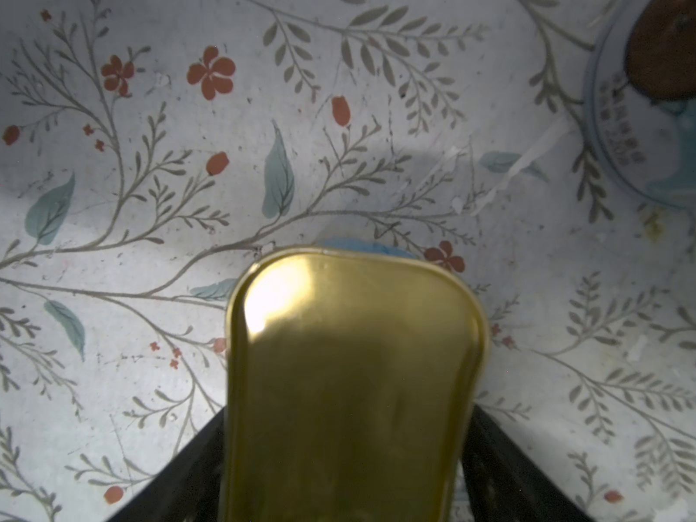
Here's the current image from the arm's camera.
viewer distance to the spot at (555, 38) (metres)	0.09
range to the spot at (426, 94) (metres)	0.10
the spot at (571, 152) distance from viewpoint (metres)	0.10
camera range to the spot at (86, 466) (metres)	0.14
the spot at (195, 49) depth (metres)	0.10
the spot at (537, 102) range from camera (metres)	0.10
